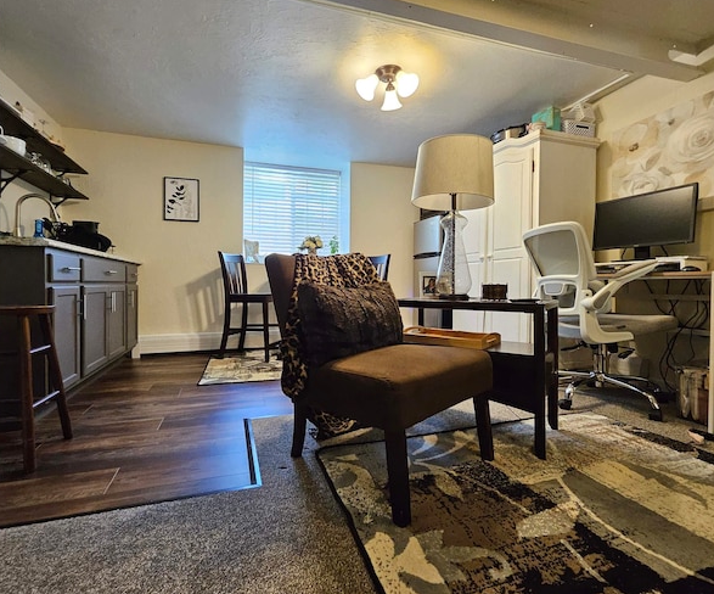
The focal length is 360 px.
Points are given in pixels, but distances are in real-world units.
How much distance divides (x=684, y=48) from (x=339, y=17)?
2.09 meters

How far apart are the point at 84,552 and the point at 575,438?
5.86ft

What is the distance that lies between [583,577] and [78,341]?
2459 mm

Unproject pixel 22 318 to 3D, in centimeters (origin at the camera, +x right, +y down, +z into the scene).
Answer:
(-120, 8, 129)

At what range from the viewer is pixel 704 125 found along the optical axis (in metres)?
2.23

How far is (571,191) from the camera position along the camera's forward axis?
281 cm

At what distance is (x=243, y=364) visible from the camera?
3161 mm

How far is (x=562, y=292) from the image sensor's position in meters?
2.28

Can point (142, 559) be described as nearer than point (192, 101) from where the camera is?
Yes

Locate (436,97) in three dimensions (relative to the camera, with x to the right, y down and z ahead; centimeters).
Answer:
(62, -156, 282)

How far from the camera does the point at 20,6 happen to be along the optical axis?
189cm

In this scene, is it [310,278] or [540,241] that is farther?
[540,241]

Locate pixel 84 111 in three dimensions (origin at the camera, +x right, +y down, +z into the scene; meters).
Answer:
(-2.31, -1.57, 3.05)

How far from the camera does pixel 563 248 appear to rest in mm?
2066

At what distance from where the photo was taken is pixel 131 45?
2202mm

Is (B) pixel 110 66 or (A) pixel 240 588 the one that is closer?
(A) pixel 240 588

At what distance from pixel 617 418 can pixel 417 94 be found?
2.53 meters

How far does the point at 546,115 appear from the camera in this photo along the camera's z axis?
2835 millimetres

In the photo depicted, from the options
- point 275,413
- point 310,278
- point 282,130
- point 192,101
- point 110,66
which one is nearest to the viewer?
point 310,278

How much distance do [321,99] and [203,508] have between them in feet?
9.37

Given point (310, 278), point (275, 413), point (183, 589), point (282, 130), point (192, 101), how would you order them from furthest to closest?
point (282, 130) → point (192, 101) → point (275, 413) → point (310, 278) → point (183, 589)

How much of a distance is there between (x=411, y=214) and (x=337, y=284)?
10.8 ft

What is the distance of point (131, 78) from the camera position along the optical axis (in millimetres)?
2563
